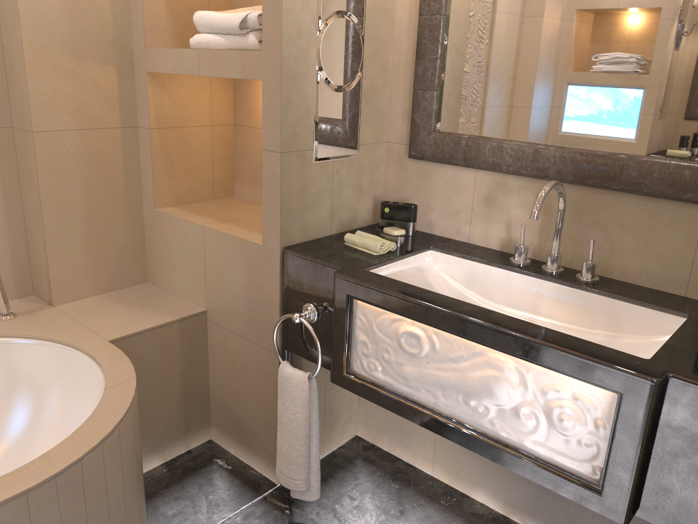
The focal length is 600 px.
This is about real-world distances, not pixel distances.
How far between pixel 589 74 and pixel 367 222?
0.85 m

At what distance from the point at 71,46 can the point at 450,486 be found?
1.94 m

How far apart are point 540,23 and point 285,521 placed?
1659mm

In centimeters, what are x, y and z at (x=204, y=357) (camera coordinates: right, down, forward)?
(-52, 35, 219)

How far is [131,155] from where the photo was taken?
220 centimetres

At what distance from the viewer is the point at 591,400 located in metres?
1.24

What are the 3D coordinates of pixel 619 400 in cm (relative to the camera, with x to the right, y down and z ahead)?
(53, 27, 118)

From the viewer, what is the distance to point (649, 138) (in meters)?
1.52

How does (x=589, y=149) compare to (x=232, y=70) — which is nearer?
(x=589, y=149)

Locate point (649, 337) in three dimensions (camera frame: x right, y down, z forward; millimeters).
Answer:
(747, 187, 1501)

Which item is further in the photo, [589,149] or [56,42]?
[56,42]

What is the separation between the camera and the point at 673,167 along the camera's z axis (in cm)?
148

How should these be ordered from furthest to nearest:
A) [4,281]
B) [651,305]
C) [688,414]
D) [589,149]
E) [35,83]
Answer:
[4,281] → [35,83] → [589,149] → [651,305] → [688,414]

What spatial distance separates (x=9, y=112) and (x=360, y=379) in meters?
1.45

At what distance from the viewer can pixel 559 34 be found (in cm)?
161

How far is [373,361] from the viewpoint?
5.33 feet

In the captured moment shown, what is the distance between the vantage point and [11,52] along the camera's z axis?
6.27ft

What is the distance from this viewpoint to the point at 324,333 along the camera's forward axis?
5.79 ft

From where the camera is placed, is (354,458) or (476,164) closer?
(476,164)

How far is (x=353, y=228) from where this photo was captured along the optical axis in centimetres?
206

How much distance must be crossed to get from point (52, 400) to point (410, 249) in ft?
3.94

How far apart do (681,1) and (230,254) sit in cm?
143

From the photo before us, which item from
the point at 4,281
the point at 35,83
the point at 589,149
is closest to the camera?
the point at 589,149
